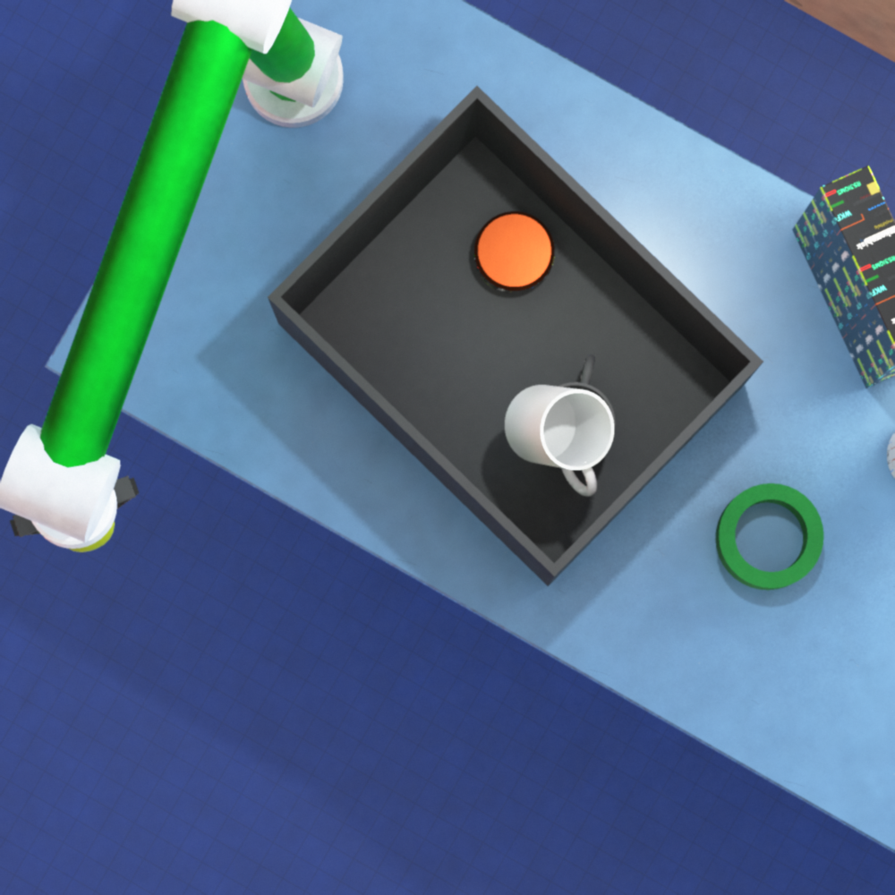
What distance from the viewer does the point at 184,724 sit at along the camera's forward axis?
423.7 centimetres

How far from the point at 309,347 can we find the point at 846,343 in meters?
0.572

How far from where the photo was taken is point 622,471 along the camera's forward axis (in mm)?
3597

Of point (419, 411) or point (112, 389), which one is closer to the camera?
point (112, 389)

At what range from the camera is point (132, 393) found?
3607mm

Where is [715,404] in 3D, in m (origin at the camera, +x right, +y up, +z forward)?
(0.267, 0.042, 3.385)

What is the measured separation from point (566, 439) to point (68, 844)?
1.071 meters

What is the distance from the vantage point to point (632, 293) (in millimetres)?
3613

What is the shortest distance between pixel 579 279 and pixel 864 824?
2.130 ft

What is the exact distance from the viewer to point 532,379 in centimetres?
360.5

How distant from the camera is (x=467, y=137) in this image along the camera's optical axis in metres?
3.584

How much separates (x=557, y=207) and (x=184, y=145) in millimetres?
685

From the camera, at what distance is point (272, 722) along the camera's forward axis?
13.902 feet

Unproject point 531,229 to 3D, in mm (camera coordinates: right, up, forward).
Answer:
(88, 230, 3584)

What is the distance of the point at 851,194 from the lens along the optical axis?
3.341m

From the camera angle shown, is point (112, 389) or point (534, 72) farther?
point (534, 72)

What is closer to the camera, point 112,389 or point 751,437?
point 112,389
